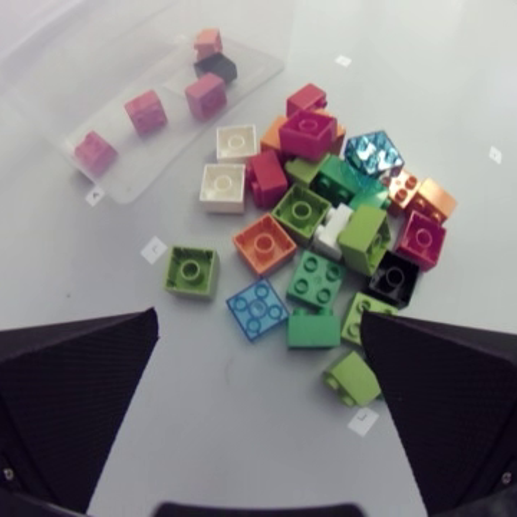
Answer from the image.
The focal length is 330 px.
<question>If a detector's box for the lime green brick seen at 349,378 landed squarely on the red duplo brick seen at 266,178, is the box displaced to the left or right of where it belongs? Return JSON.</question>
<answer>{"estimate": "left"}</answer>
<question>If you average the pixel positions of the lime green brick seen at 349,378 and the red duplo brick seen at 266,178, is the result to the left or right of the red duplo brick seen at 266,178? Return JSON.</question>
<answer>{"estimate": "right"}</answer>
